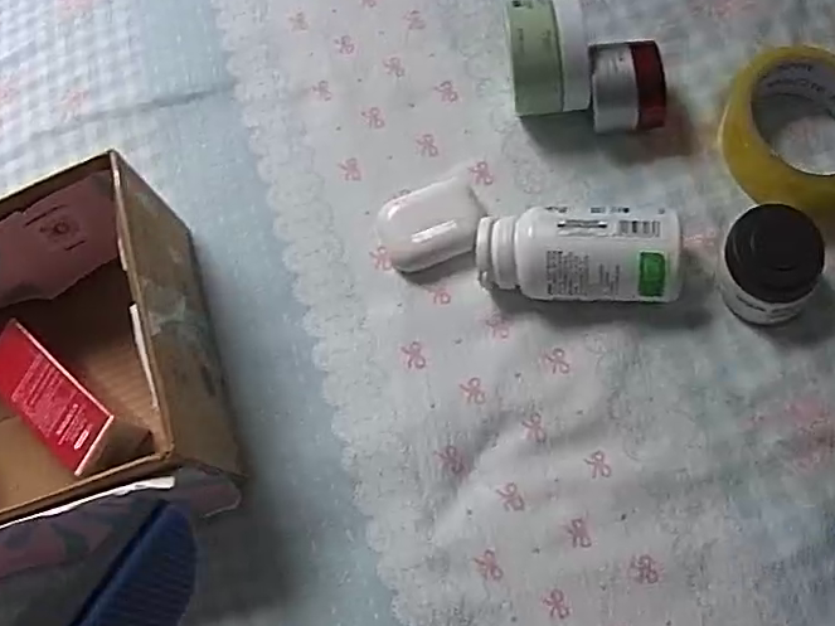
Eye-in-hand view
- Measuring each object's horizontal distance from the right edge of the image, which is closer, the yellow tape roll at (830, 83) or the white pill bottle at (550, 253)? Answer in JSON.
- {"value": "the yellow tape roll"}
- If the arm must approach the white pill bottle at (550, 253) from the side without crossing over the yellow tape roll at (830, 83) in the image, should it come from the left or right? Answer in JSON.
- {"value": "left"}
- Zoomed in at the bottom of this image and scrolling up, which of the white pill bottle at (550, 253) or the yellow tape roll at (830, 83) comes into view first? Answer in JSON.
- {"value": "the white pill bottle"}
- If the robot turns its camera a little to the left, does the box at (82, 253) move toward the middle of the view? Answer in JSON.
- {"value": "yes"}
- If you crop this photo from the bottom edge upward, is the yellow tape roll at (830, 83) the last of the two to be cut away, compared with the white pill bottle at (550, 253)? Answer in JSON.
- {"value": "yes"}
